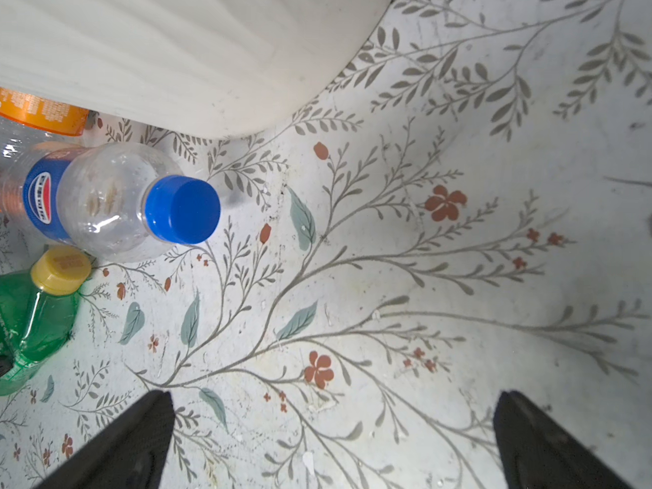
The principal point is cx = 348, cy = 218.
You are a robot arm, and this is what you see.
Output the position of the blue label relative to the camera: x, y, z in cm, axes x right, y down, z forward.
(-15.6, -1.7, 17.8)
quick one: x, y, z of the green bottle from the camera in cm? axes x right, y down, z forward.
(-22.3, 6.6, 23.9)
